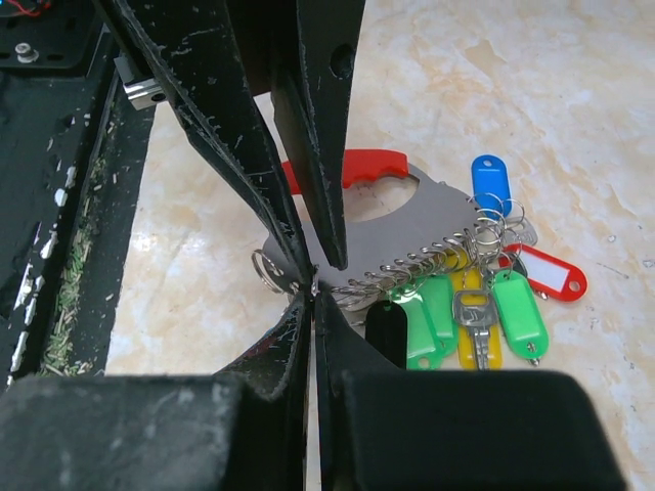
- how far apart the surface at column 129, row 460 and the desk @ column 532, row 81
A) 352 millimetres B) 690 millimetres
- A
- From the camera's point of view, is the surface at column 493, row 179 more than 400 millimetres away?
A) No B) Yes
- A
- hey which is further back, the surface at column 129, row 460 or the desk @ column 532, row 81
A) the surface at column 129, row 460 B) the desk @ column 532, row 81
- B
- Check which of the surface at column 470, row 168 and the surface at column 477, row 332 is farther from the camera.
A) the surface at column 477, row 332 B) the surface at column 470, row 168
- B
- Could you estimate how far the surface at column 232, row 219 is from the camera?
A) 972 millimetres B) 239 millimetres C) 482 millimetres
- B
